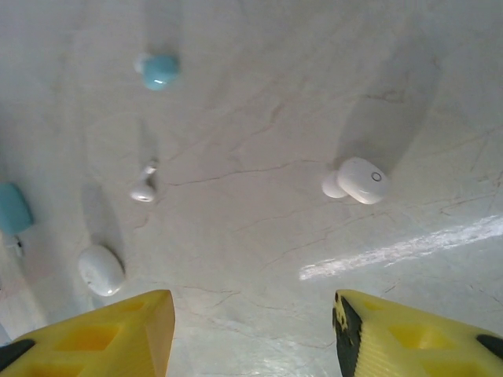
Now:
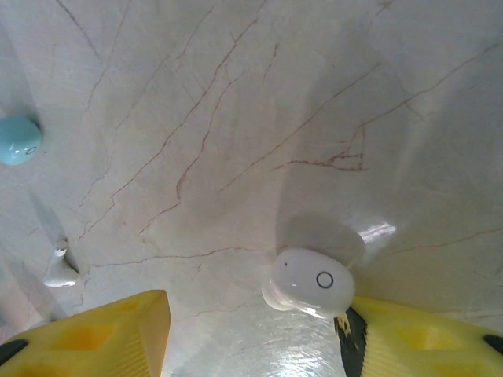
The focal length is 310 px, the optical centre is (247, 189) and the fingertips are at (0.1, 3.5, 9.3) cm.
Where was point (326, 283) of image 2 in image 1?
[377, 178]
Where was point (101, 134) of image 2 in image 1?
[228, 74]
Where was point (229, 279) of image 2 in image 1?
[291, 187]
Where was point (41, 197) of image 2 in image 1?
[149, 125]
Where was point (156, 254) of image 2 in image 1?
[236, 170]
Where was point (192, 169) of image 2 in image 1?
[289, 100]
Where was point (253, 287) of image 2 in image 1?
[311, 193]
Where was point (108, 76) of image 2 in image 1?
[248, 34]
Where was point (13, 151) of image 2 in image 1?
[154, 80]
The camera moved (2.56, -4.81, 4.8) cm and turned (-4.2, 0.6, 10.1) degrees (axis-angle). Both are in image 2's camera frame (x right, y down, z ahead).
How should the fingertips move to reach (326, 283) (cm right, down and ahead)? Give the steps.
In image 1: (377, 178)
Lens distortion: small
With the camera's turn undone = (377, 178) rotated by (4.2, -0.6, -10.1) degrees = (368, 133)
Disparity in y = 133 - 283 = -150 px
Pixels from centre = 133 - 189 = -56 px
Depth = (focal length * move down - pixels from centre * move ahead) / disparity = (310 * (-4.81) - (-56) * 4.8) / (-150) = (-1491.1 - (-268.8)) / (-150) = -1222.3 / (-150) = 8.1 cm
Right of the camera = (x - centre x) * depth / focal length = (326 - 247) * 8.1 / 310 = 2.1 cm
Down from the camera = (y - centre y) * depth / focal length = (283 - 189) * 8.1 / 310 = 2.5 cm
Offset = (right, down, depth) - fingertips = (2.1, 2.5, 8.1) - (0.1, 3.5, 9.3) = (2.0, -1.0, -1.2) cm
Between the fingers? maybe
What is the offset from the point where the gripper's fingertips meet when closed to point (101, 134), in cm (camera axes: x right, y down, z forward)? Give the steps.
In image 1: (228, 74)
Lens distortion: small
With the camera's turn undone = (228, 74) rotated by (4.2, -0.6, -10.1) degrees = (202, 53)
Disparity in x = 202 - 101 = 101 px
Pixels from centre = 202 - 247 = -45 px
Depth = (focal length * move right - pixels from centre * move ahead) / disparity = (310 * 2.56 - (-45) * 4.8) / 101 = (793.6 - (-216)) / 101 = 1009.6 / 101 = 10.0 cm
Right of the camera = (x - centre x) * depth / focal length = (101 - 247) * 10.0 / 310 = -4.7 cm
Down from the camera = (y - centre y) * depth / focal length = (134 - 189) * 10.0 / 310 = -1.8 cm
Offset = (right, down, depth) - fingertips = (-4.7, -1.8, 10.0) - (0.1, 3.5, 9.3) = (-4.8, -5.3, 0.7) cm
Between the fingers? no
